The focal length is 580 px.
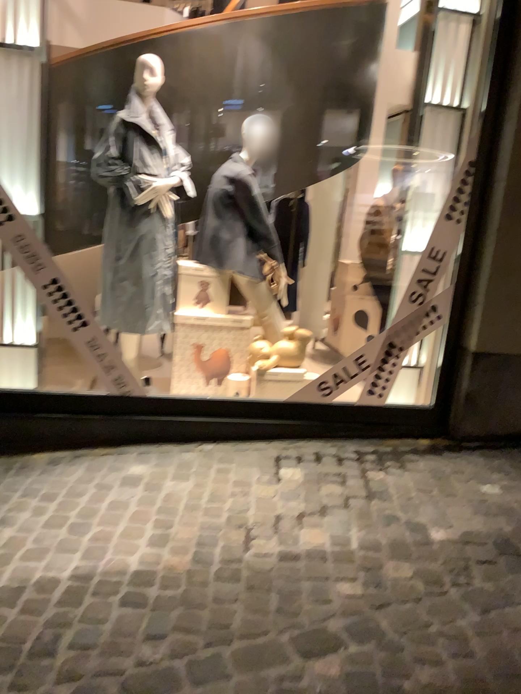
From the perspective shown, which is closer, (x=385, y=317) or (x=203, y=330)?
(x=385, y=317)

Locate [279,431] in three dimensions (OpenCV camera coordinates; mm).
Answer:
(112, 512, 3219)

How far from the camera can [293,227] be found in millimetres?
3467

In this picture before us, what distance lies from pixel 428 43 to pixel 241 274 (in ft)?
6.25

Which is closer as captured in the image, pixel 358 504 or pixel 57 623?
pixel 57 623

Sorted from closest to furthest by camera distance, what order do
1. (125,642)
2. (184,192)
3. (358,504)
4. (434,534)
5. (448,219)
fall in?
(125,642) → (434,534) → (358,504) → (448,219) → (184,192)

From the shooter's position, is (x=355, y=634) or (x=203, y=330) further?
(x=203, y=330)

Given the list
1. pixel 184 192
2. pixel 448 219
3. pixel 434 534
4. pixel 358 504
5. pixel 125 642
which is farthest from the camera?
pixel 184 192

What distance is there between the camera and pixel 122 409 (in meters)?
3.02

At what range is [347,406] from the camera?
10.6 ft

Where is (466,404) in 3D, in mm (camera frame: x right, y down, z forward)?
(1150, 359, 3203)

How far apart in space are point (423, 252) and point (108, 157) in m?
1.80

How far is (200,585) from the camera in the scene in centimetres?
203

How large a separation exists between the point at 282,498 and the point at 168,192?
71.6 inches

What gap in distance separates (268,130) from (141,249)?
104 centimetres

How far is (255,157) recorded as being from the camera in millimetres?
3359

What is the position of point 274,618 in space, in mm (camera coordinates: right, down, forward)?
(48, 912, 1886)

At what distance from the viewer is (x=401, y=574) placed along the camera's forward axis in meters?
2.12

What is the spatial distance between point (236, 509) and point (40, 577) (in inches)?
32.9

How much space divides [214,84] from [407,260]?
5.27 ft

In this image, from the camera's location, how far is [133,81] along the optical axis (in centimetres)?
325

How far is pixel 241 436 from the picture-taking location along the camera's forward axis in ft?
10.4

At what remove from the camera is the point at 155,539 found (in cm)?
229
